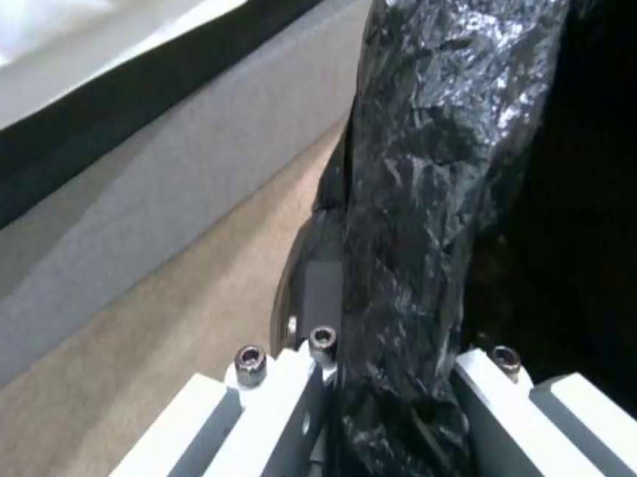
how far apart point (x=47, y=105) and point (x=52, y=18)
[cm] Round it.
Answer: roughly 8 centimeters
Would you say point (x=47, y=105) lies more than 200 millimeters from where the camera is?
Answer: Yes.
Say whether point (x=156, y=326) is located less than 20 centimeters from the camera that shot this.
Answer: No.
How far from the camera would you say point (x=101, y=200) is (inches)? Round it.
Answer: Roughly 16 inches.
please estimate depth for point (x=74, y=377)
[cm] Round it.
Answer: Point (x=74, y=377) sits about 42 centimeters away.
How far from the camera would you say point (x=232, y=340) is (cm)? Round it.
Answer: That's 47 centimeters.
